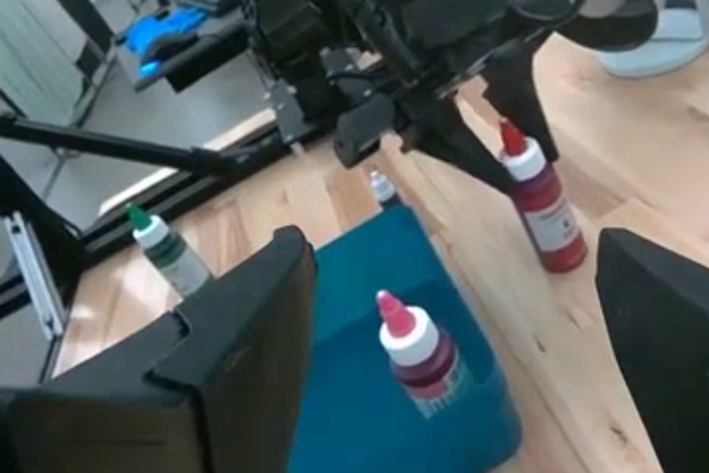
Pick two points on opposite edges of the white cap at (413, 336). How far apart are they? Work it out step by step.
Real size ≈ 2.5 cm
Opposite edges: (389, 353), (432, 324)
Size in pixels = √((432 − 389)² + (353 − 324)²) = 52 px
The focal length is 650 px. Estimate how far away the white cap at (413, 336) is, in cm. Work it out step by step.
Distance from the camera = focal length × real size ÷ size in pixels = 650 × 2.5 ÷ 52 = 31.2 cm
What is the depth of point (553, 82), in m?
0.651
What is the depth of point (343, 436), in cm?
41.6
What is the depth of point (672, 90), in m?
0.554
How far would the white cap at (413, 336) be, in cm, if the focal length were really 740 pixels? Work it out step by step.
Distance from the camera = focal length × real size ÷ size in pixels = 740 × 2.5 ÷ 52 = 35.6 cm
